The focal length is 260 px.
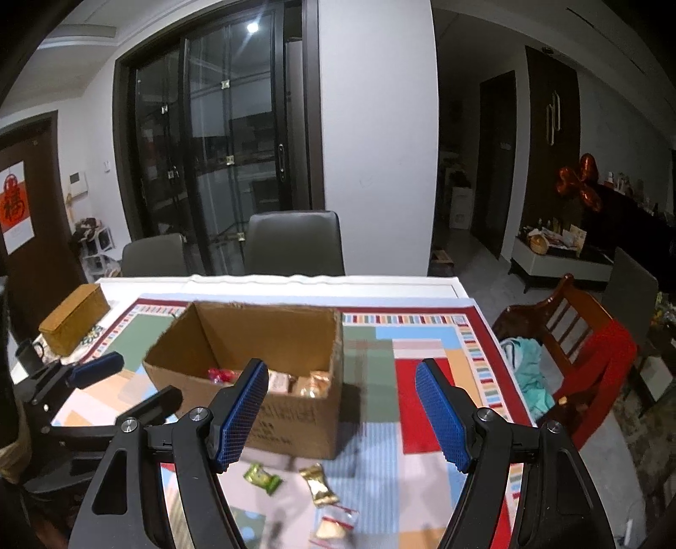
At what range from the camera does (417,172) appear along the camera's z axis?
121.1 cm

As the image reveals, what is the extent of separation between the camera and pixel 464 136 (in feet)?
9.50

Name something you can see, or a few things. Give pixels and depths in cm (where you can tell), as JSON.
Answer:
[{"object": "dark mug", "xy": [28, 353]}, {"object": "clear red-edged packet", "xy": [336, 522]}, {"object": "red wooden chair", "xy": [583, 351]}, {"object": "open cardboard box", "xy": [292, 427], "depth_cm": 24.2}, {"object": "gold candy", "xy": [319, 484], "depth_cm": 25.8}, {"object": "green candy", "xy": [262, 477], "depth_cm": 25.4}]

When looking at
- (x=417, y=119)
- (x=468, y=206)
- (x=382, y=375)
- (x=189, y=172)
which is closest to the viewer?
(x=382, y=375)

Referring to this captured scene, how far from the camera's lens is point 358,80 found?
97.1 centimetres

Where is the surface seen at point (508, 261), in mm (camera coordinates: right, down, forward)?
(1689, -302, 2247)

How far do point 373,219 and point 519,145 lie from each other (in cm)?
185.5

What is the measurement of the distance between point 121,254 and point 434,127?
2.39 metres

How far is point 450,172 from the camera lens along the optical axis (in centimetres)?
309.6

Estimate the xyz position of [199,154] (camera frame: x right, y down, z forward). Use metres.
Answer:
(-0.913, -0.874, 1.325)

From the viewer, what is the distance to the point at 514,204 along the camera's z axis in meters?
2.05

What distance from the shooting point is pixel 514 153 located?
189.3 cm

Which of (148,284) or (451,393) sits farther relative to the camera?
(148,284)

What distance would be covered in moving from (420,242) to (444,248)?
150.2 centimetres

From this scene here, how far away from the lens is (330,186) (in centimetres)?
129.2

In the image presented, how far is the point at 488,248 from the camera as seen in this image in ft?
9.00

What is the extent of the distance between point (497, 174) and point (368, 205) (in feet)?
6.91

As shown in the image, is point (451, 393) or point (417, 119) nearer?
point (451, 393)
